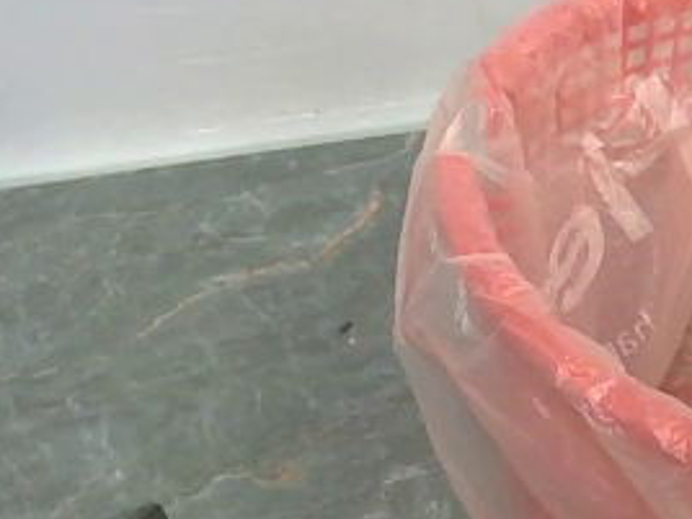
Measure how much further back the spot at pixel 378,3 is relative to the spot at pixel 592,228. I need it in cm. Answer in JSON. -> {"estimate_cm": 28.2}
Estimate, in the real 3D scene, the distance from the spot at pixel 548,290 to the spot at pixel 605,58. I need it in cm. Answer in JSON. -> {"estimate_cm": 8.9}
Depth estimate for the spot at pixel 321,148, please. I need it in cm. Answer in JSON. -> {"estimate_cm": 68.0}
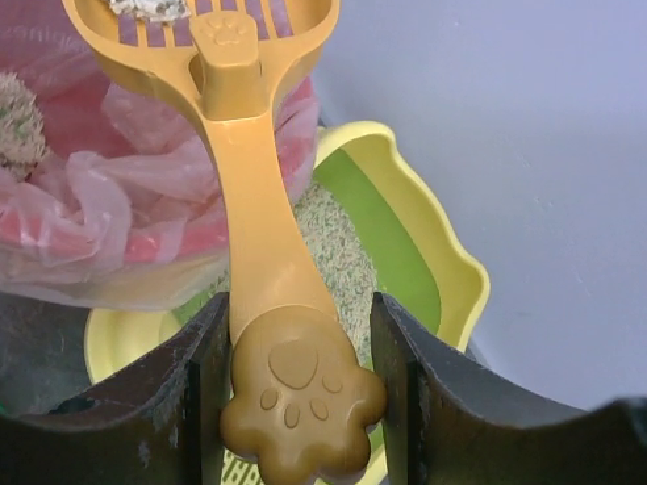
Measure how much further back the spot at pixel 311,36 is relative to the spot at pixel 229,105. I need it in cm. Answer in JSON. -> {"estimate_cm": 2.7}
Estimate, in the real 3D scene, the distance from the spot at pixel 311,36 to the spot at pixel 229,105. I need it in cm. Answer in JSON. -> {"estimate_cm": 4.8}
Depth estimate for the spot at pixel 279,362, please. I need it in cm. Answer in JSON. -> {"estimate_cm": 11.5}
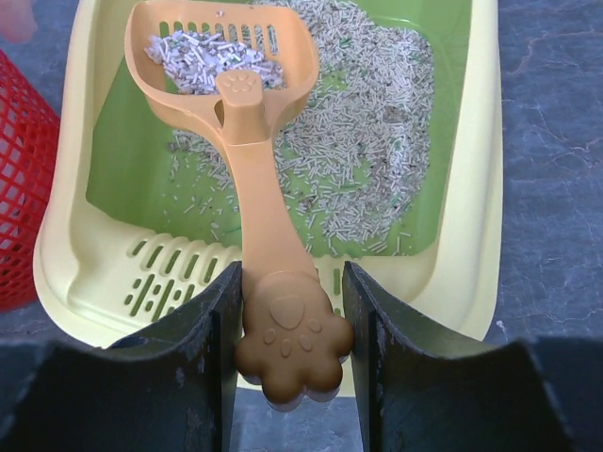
Measure how much further back the spot at pixel 587,313 is relative to the spot at pixel 130,307. I need it in cm. Answer in JSON. -> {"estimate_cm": 6.0}
Estimate, in the real 3D scene, the distance from the spot at pixel 327,148 to the spot at pixel 517,335. I need it in cm. Answer in JSON. -> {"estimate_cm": 20.7}
Depth estimate for the spot at pixel 517,335, please. I need it in cm. Answer in JSON. -> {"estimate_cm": 26.2}
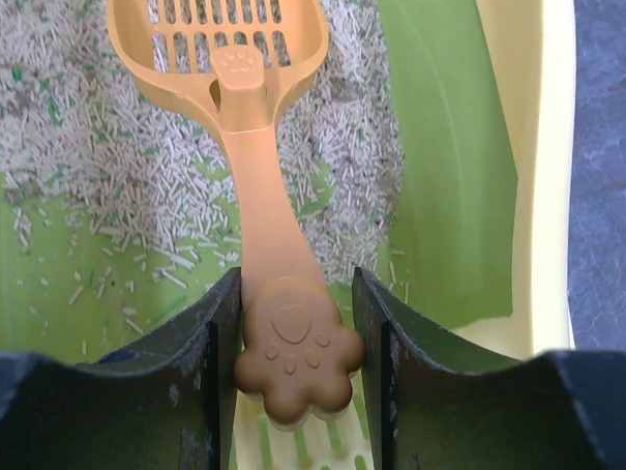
Estimate, in the real 3D scene, the distance from the spot at pixel 504,284 to the spot at pixel 73,93. I need it in cm. Answer in JSON. -> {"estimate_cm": 24.4}
Depth estimate for the spot at pixel 115,104, please. I need it in cm. Answer in JSON. -> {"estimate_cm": 22.9}
